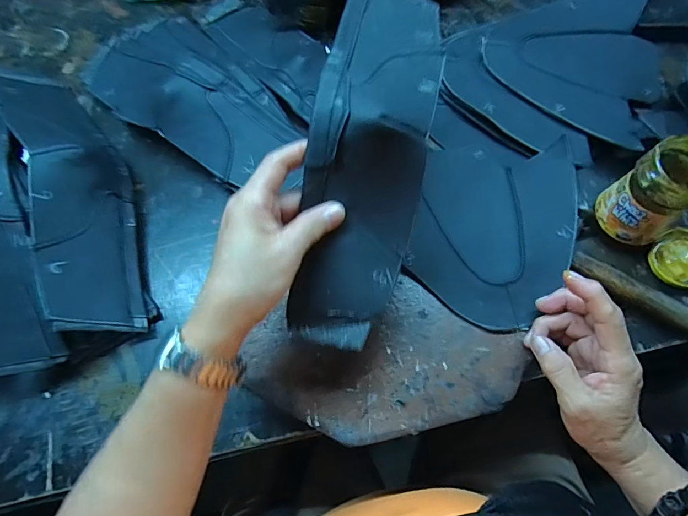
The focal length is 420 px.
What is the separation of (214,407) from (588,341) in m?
0.29

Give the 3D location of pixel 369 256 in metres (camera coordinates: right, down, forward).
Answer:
(0.020, 0.000, 0.321)

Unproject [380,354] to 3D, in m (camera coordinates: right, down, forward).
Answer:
(0.033, 0.086, 0.359)

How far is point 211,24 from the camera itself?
1.789 feet

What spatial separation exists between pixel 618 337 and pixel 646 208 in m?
0.13

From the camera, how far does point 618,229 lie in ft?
1.24

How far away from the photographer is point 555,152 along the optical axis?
16.37 inches

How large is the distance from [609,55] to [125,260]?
0.56m

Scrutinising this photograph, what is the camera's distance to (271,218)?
29.2cm

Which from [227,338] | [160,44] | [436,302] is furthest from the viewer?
[160,44]

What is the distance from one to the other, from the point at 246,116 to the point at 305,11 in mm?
185

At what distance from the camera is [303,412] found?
1.133ft

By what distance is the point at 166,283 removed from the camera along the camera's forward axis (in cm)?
42.2

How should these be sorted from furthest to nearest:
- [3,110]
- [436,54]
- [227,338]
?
[3,110], [436,54], [227,338]

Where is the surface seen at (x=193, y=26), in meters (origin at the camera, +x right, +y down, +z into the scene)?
(-0.183, -0.284, 0.542)

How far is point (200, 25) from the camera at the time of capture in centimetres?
54.4

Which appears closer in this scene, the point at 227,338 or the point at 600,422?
the point at 227,338

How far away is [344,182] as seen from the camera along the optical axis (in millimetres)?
308

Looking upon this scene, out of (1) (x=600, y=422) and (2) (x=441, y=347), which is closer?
(1) (x=600, y=422)

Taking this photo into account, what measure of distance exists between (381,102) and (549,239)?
207 millimetres

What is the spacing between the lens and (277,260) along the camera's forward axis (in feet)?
0.89

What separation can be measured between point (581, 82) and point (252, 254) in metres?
0.41

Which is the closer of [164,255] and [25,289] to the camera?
[25,289]
